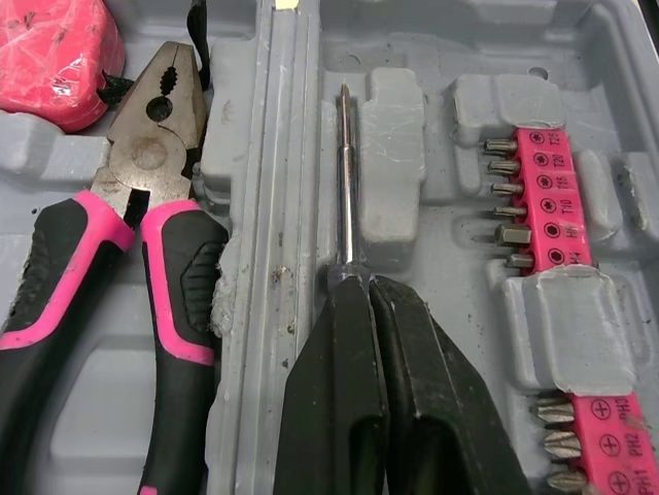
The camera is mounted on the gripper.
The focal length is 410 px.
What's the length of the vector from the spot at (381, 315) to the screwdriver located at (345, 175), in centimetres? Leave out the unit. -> 4.7
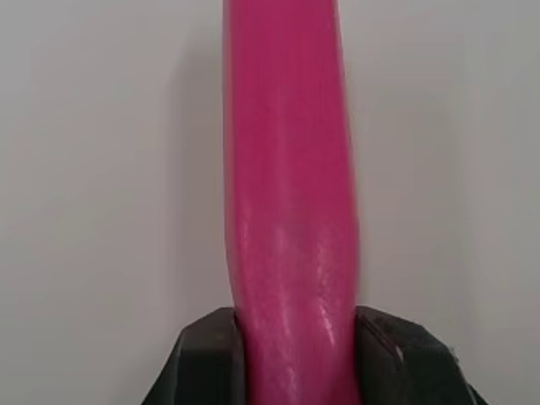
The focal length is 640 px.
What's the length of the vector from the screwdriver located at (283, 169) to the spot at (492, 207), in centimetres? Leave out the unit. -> 4.8
